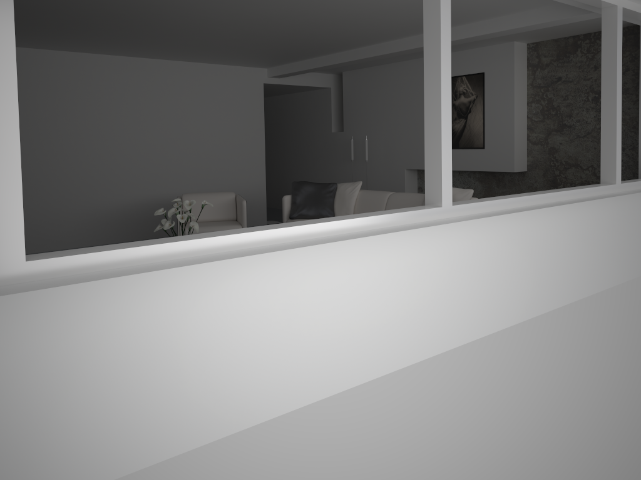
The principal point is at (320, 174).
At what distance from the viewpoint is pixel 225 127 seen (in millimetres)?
8371

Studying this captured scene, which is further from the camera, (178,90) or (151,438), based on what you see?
(178,90)

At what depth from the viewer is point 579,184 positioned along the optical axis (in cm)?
657

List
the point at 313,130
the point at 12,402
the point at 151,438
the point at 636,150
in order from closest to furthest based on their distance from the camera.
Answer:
1. the point at 12,402
2. the point at 151,438
3. the point at 636,150
4. the point at 313,130

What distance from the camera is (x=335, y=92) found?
9.71 metres

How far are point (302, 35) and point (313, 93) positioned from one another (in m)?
3.78

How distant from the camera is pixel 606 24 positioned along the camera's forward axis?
3.97m

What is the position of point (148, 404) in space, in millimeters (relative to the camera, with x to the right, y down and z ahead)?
(-676, 903, 2159)

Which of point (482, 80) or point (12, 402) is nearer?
point (12, 402)

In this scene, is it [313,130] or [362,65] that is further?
[313,130]

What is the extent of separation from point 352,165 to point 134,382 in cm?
705

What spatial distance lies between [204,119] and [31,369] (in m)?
6.46

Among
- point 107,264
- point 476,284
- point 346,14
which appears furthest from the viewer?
point 346,14

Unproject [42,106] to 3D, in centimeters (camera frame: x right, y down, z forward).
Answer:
(-342, -83, 678)

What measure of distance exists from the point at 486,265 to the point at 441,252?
1.56 feet

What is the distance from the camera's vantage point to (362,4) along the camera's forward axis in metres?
4.92

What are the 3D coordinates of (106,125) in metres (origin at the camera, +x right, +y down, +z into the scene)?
(-2.82, -0.64, 7.26)

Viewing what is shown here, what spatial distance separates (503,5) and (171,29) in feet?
10.9

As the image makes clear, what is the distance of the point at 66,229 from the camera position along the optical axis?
6.99 meters

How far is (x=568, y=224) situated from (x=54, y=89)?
601 cm

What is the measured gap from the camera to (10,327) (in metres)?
1.85

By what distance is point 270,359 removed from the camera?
2515 millimetres

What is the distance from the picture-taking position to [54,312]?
1.93m
